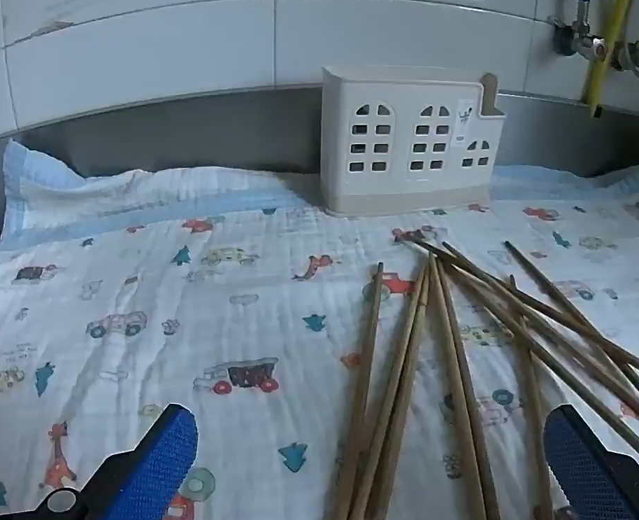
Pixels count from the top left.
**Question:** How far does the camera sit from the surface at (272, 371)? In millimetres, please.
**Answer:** 267mm

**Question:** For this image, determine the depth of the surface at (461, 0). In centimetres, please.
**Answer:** 42.9cm

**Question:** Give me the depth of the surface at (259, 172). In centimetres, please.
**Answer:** 47.1cm

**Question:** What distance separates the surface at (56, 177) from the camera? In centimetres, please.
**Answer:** 40.8cm

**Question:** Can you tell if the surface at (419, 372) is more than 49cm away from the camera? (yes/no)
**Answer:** no

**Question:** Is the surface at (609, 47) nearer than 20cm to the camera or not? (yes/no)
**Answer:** no

